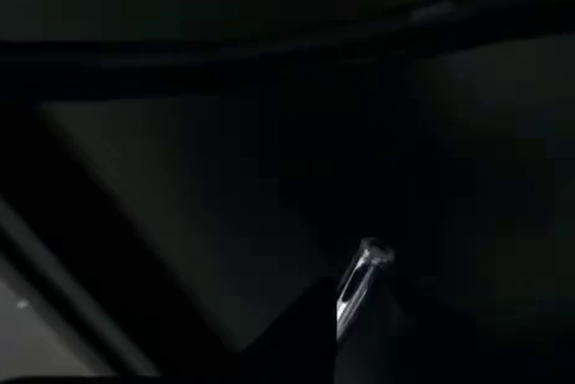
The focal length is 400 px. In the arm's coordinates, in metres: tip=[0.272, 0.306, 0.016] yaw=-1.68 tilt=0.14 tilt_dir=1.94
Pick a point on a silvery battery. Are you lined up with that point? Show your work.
Silvery battery: pixel (358, 283)
Spot straight below the gripper: (359, 283)
Gap right in the picture ≈ 0.000 m
Gap up in the picture ≈ 0.000 m
Picture right, in the arm's axes = (cos(yaw), sin(yaw)) = (cos(-1.68), sin(-1.68)) = (-0.109, -0.994)
Picture up, in the arm's axes = (-sin(yaw), cos(yaw)) = (0.994, -0.109)
Move = gap right × picture right + gap up × picture up = 0.000 × (-0.109, -0.994) + 0.000 × (0.994, -0.109) = (0.000, 0.000) m
New position = tip + move = (0.272, 0.306) + (0.000, 0.000) = (0.272, 0.306) m
Distance to move = √(0.000² + 0.000²) = 0.000 m
Lined up (within 0.02 m)? 0.000 < 0.02, so yes
